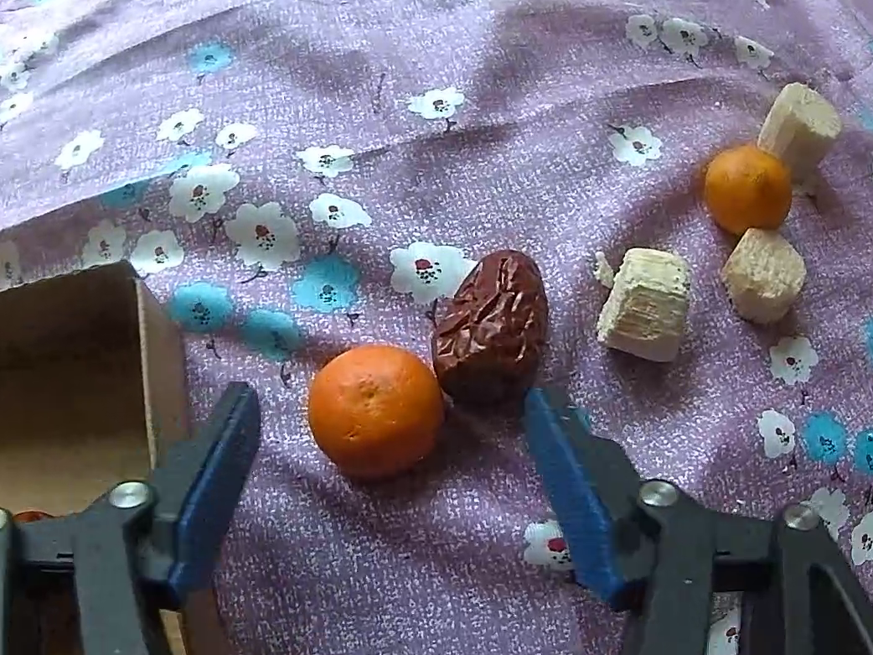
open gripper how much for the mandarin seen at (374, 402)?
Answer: 3.3 centimetres
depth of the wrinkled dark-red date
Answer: 12.4 centimetres
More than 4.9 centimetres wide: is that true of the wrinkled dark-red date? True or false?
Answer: false
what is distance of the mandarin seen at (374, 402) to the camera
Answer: 11.7 centimetres
